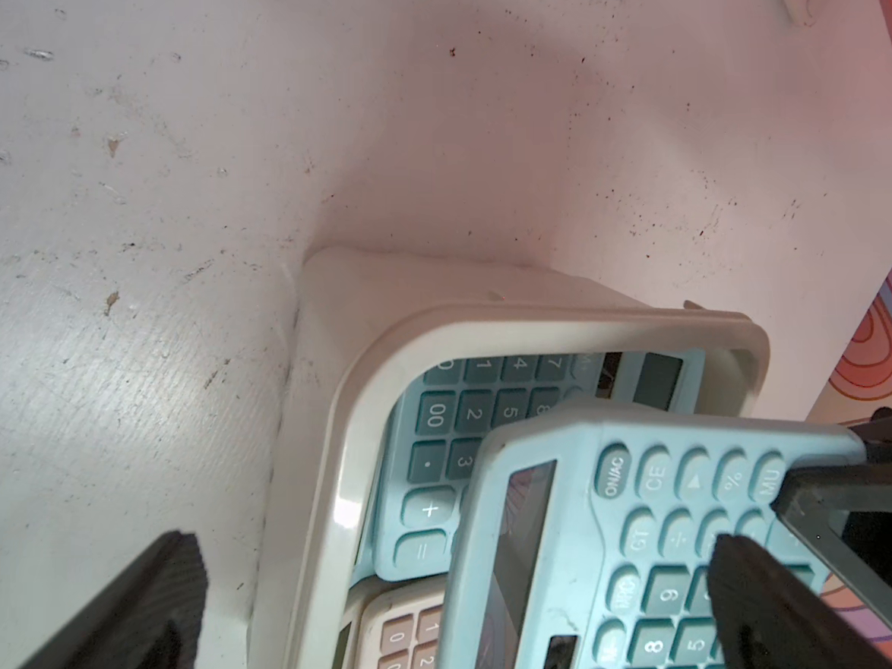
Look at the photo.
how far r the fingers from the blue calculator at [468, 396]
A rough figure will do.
12 cm.
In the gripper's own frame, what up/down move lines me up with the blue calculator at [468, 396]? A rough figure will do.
Down 5 cm.
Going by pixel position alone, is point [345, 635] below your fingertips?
Yes.
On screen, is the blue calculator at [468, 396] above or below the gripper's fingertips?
Above.
